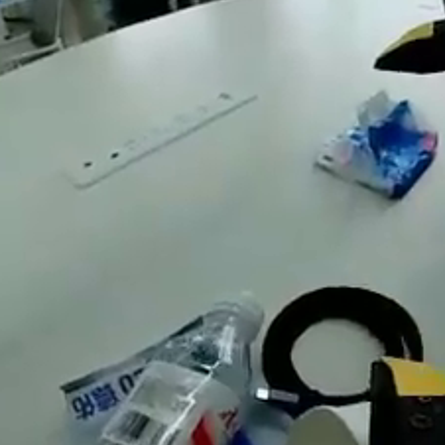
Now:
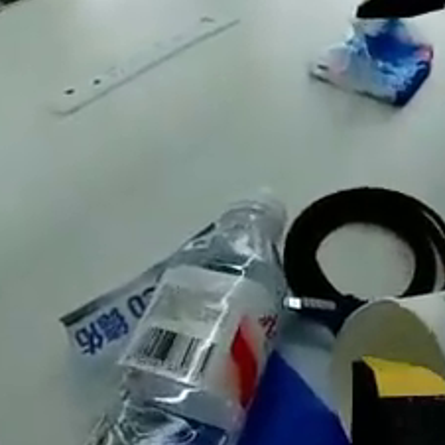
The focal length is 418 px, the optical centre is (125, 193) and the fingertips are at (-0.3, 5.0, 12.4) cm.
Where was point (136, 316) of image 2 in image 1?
[125, 392]
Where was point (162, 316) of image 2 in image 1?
[140, 401]
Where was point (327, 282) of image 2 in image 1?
[297, 376]
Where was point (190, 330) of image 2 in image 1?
[160, 416]
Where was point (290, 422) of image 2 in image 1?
out of view
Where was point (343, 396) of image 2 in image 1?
out of view
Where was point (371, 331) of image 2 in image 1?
[313, 432]
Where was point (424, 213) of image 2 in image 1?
[399, 313]
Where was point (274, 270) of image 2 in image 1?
[241, 370]
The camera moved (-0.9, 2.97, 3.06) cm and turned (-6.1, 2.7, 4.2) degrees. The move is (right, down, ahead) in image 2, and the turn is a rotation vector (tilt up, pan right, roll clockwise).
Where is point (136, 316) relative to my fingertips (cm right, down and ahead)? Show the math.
In image 1: (125, 392)
Lens distortion: too large to triangulate
Depth by eye ≈ 20.9 cm
Right of the camera ≈ 0.6 cm
Down from the camera ≈ 6.3 cm
Offset = (right, down, depth) - fingertips = (0.6, 6.3, 20.9) - (-0.3, 5.0, 12.4) = (0.9, 1.3, 8.5) cm
Between the fingers? no
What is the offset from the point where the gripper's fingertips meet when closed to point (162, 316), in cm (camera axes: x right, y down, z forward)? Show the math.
In image 1: (140, 401)
Lens distortion: too large to triangulate
Depth by eye ≈ 15.4 cm
Right of the camera ≈ 1.4 cm
Down from the camera ≈ 4.7 cm
Offset = (right, down, depth) - fingertips = (1.4, 4.7, 15.4) - (-0.3, 5.0, 12.4) = (1.7, -0.3, 3.0) cm
Between the fingers? no
